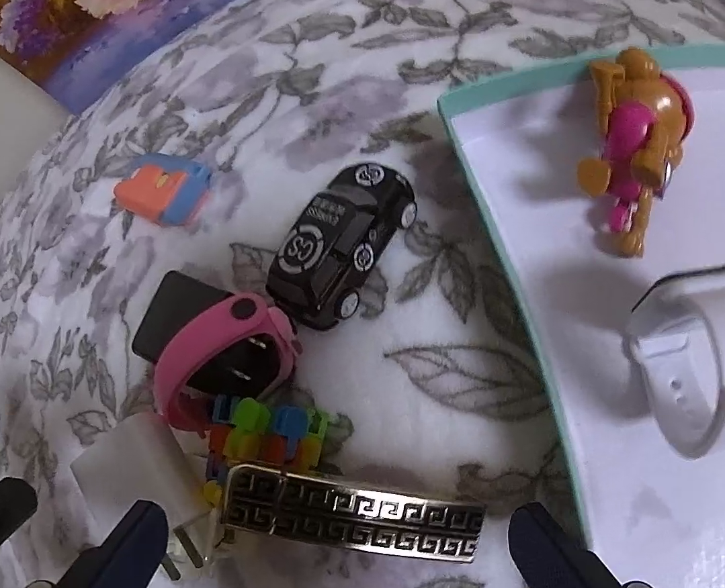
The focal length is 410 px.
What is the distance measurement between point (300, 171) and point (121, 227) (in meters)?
0.142

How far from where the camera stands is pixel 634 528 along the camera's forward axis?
0.098 m

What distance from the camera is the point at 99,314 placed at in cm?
22.7

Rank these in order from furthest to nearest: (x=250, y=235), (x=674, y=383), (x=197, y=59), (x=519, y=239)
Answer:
(x=197, y=59) → (x=250, y=235) → (x=519, y=239) → (x=674, y=383)

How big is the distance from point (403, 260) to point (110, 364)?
0.177 meters

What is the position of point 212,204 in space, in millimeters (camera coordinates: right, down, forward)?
(-80, -52, 214)

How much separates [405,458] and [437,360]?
0.120ft

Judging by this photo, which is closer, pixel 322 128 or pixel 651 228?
pixel 651 228

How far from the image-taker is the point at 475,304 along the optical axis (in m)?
0.147

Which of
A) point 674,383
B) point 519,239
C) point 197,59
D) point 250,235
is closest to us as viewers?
point 674,383

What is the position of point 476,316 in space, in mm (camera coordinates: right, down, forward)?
(41, 7, 145)

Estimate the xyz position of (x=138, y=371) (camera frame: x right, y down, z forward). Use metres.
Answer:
(-0.121, 0.038, 0.197)

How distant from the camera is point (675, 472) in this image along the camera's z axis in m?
0.099

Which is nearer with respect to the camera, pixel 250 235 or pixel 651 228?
pixel 651 228

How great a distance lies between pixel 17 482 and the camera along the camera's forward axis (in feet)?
0.343

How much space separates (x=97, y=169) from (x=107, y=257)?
118 mm

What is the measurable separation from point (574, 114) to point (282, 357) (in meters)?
0.164

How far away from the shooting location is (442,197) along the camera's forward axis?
0.546 ft

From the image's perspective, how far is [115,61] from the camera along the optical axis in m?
0.342

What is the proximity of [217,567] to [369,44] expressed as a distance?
0.288 m

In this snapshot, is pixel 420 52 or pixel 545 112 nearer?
pixel 545 112

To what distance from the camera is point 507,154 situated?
0.159 metres

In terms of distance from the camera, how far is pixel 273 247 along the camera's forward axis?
0.188 metres
